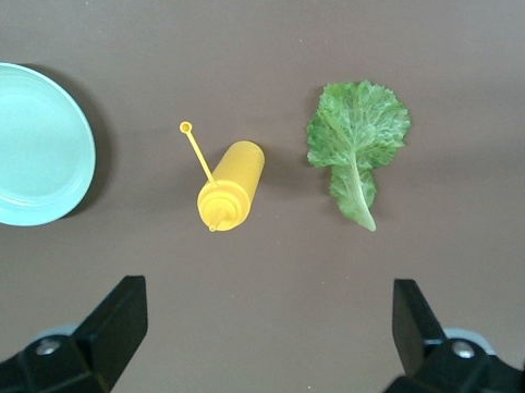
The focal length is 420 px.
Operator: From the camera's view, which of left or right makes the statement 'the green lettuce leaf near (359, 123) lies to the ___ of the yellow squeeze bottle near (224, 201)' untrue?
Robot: Left
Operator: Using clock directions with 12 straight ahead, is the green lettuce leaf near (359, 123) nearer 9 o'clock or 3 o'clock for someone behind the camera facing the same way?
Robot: 3 o'clock
